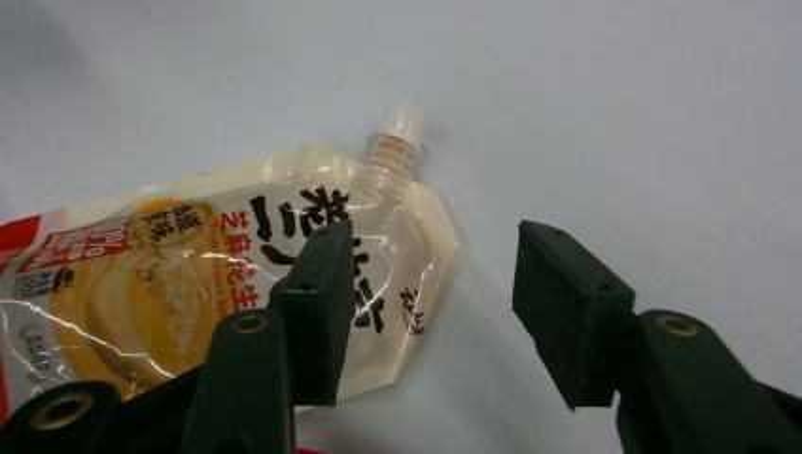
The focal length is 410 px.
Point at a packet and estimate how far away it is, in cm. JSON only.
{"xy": [129, 267], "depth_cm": 12.5}
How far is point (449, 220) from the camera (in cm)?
15.2
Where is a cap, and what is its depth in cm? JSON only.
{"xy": [405, 116], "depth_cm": 15.2}
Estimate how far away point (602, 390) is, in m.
0.071
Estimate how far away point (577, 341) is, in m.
0.070
